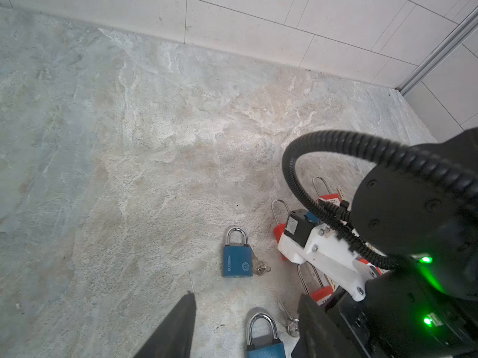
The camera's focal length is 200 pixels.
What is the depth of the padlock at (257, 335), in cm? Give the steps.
Actual span ≈ 3.8 cm
Opposite edges: (246, 336), (278, 335)
Apparent span = √((278 − 246)² + (336 − 335)²) = 32 px
Distance from the camera = focal length × actual span ÷ apparent span = 200 × 3.8 ÷ 32 = 23.8 cm
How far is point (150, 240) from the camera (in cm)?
25.0
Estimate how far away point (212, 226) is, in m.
0.283
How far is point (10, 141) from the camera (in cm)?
25.3
